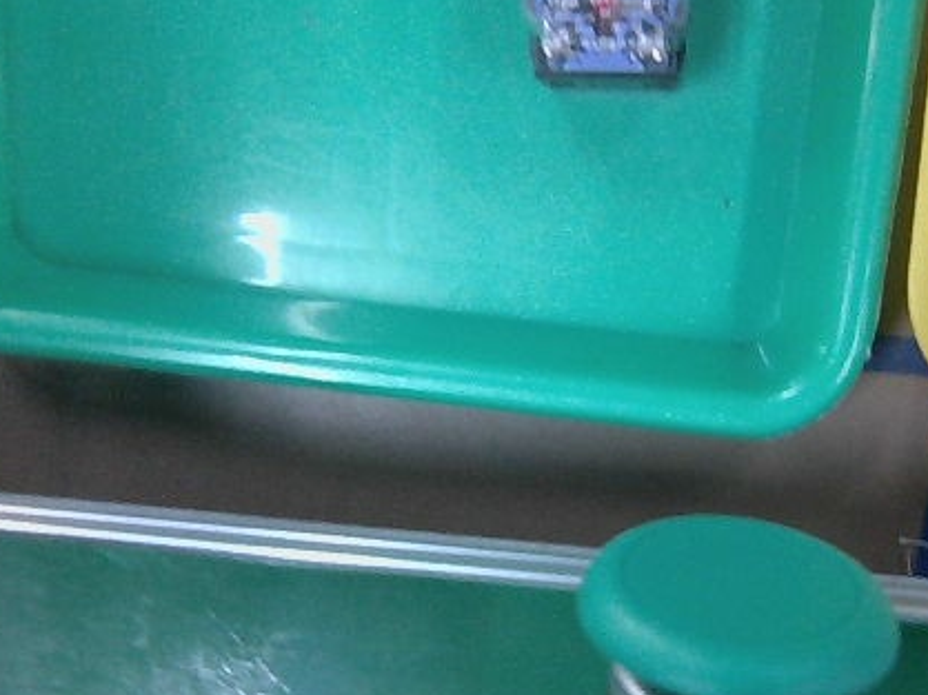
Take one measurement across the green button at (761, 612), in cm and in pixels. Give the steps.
Actual span ≈ 4.0 cm
Edges: (580, 612), (891, 612)
Apparent span = 891 − 580 = 311 px
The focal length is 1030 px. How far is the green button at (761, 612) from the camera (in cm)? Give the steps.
Distance from the camera = focal length × actual span ÷ apparent span = 1030 × 4.0 ÷ 311 = 13.2 cm
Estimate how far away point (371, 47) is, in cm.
26.1
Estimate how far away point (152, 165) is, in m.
0.27
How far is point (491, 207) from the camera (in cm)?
26.8
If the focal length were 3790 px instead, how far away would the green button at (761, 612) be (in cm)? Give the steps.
Distance from the camera = focal length × actual span ÷ apparent span = 3790 × 4.0 ÷ 311 = 48.7 cm
